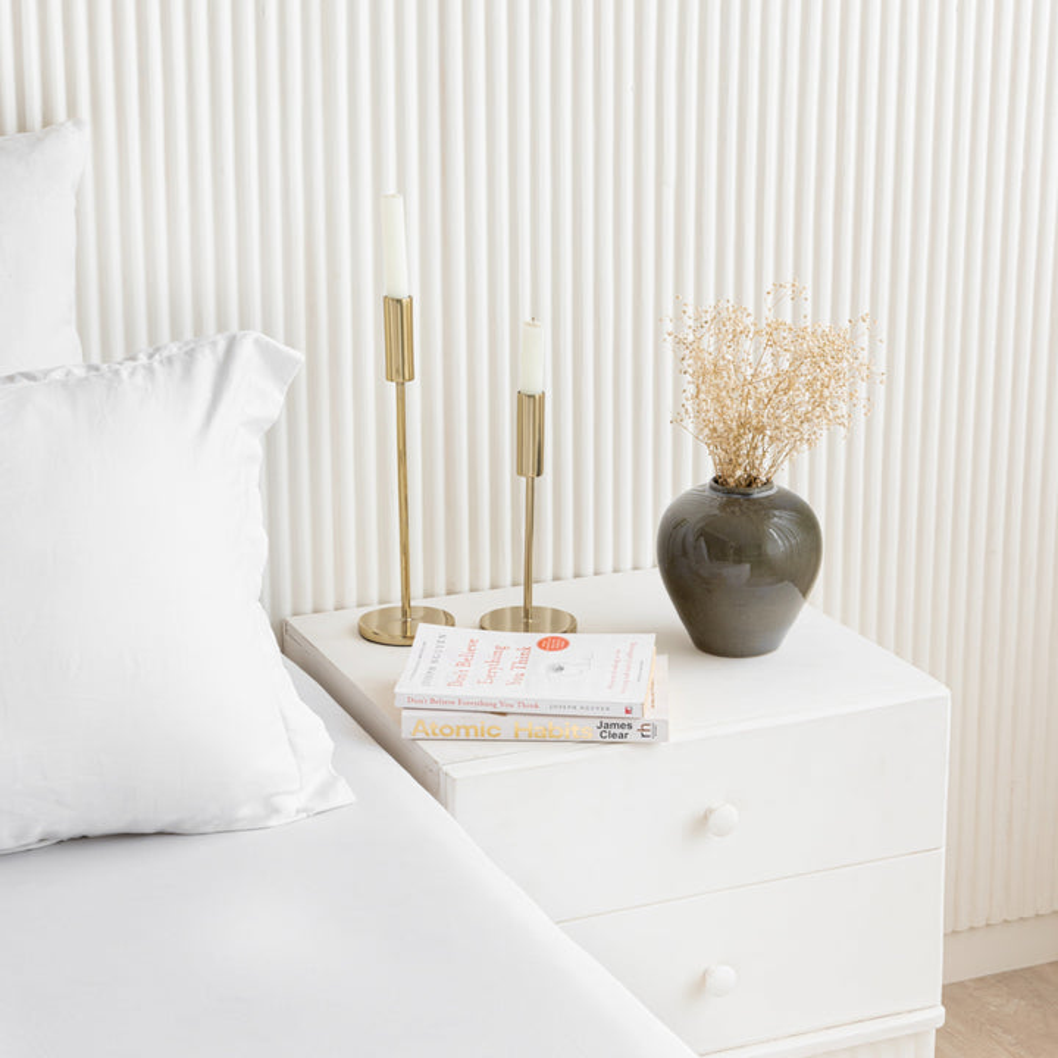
* **the dark olive ceramic vase at (738, 565) depth value:** 2.12 meters
* **range to the tall brass candle holder at (401, 375):** 2.16 meters
* **the white taper candle at (394, 247) depth (from camera):** 2.12 meters
* **nearest to cam (the spot at pixel (741, 617)|the spot at pixel (979, 788)):** the spot at pixel (741, 617)
* **the beige dried floral arrangement at (767, 382) distance from viewpoint:** 2.14 meters
